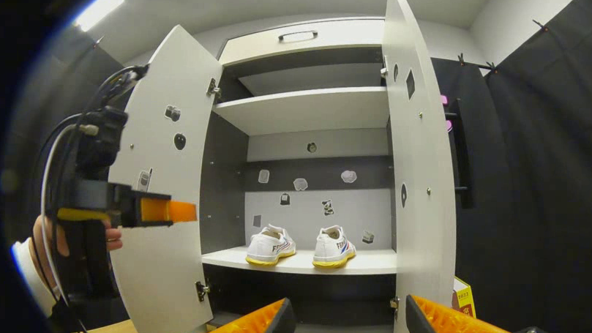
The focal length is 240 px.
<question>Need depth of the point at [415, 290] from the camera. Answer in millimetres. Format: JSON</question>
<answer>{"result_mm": 247}</answer>
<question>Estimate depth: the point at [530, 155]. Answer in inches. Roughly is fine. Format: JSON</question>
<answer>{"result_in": 23}</answer>
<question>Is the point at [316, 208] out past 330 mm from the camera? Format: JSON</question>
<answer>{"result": true}</answer>
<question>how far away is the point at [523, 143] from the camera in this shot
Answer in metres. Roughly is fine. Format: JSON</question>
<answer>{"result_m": 0.63}</answer>
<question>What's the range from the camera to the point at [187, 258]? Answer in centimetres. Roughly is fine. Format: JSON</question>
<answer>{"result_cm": 48}</answer>
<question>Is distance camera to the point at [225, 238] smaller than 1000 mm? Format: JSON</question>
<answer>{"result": true}</answer>
